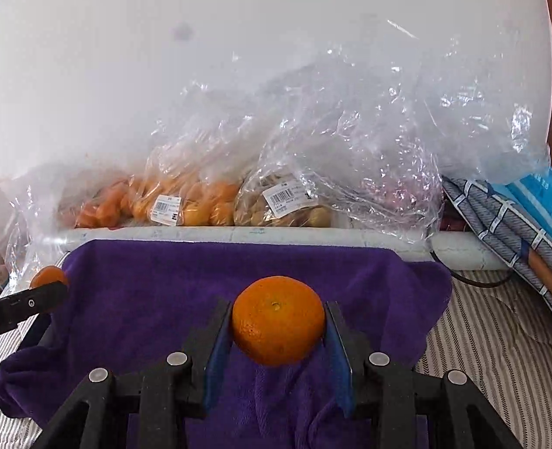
Can you see whether the spot at (328,289) or the spot at (210,433) is farther from the camera? Answer: spot at (328,289)
Please report the distance between the lens and the spot at (368,156). Measure in metres. Round it. Number only. Answer: 0.25
Along the viewing direction, how far away is the spot at (265,182), in metres? Round it. Number only. Answer: 0.29
